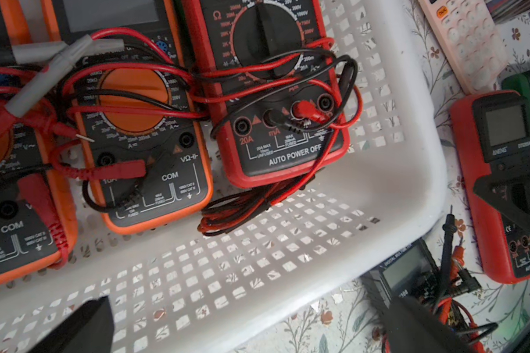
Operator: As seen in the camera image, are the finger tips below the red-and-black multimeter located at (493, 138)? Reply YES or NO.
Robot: YES
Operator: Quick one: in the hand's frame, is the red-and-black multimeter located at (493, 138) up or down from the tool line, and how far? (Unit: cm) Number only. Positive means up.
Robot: -4.6
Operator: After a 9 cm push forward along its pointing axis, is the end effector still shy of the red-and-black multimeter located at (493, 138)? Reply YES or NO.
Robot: YES
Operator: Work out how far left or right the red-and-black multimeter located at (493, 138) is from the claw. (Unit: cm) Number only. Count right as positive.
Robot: +26.2
